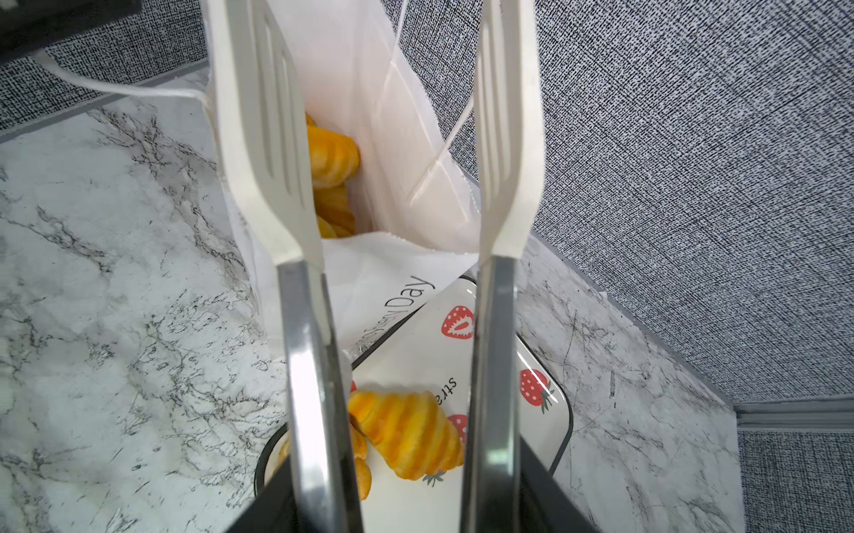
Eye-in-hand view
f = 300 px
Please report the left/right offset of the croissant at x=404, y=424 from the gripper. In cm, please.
left: 1.8
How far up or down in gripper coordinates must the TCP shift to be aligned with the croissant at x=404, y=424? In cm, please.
down: 20.1
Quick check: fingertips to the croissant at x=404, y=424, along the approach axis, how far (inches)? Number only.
5.8
